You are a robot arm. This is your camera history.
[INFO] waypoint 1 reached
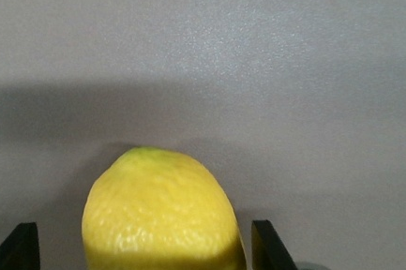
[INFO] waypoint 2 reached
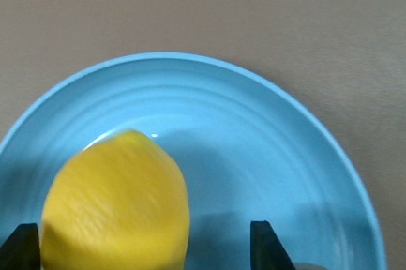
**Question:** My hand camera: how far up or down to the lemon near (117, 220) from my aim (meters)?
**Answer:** up: 0.017 m

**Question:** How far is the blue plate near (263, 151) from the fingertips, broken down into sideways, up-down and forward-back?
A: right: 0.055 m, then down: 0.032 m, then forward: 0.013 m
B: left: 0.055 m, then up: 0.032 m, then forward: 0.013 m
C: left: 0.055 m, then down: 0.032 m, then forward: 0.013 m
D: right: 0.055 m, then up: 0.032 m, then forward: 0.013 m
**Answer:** D: right: 0.055 m, then up: 0.032 m, then forward: 0.013 m

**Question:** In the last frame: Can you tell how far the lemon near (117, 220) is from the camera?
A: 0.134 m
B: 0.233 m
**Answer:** A: 0.134 m

